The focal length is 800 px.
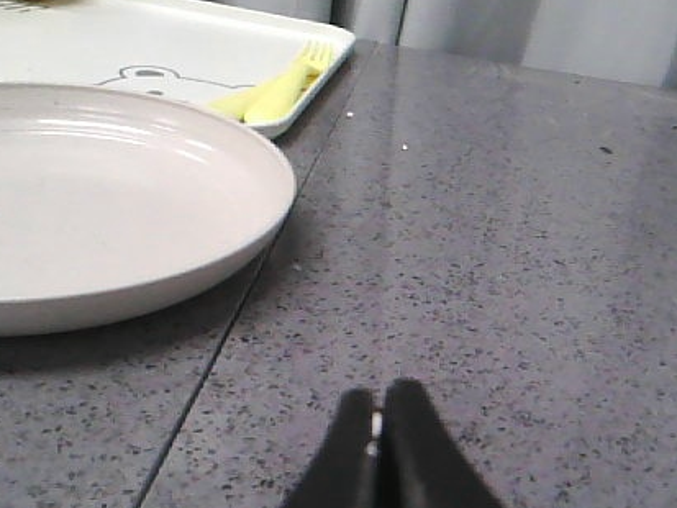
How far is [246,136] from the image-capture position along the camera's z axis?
1.204ft

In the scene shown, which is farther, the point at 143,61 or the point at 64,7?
the point at 64,7

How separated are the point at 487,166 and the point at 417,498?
362mm

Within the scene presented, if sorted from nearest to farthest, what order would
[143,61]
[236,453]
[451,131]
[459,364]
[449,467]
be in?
[449,467], [236,453], [459,364], [451,131], [143,61]

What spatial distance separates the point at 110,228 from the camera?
1.055 ft

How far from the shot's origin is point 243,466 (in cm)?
21.3

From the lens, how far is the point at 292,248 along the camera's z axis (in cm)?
32.7

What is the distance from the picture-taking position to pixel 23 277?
28.4cm

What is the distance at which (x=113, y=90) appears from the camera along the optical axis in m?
0.404

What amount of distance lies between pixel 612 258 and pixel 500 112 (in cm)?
20.7

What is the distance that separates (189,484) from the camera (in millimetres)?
207

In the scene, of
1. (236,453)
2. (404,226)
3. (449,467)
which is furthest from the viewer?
(404,226)

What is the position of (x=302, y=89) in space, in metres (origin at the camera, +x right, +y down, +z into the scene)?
(-0.022, -0.103, 0.499)

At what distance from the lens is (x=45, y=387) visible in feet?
0.774

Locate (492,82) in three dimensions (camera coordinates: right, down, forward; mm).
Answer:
(115, -128, 590)

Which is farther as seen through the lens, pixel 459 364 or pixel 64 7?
pixel 64 7

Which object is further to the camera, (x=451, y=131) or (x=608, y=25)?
(x=608, y=25)

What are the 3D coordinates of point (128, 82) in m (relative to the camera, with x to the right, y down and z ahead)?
(-0.126, -0.103, 0.491)

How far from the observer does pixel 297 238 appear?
13.19 inches

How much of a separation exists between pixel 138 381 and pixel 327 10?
0.490 metres

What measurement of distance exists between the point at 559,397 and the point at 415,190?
6.41 inches

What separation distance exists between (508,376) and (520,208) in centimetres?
14.1

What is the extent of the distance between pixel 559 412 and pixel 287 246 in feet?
0.435
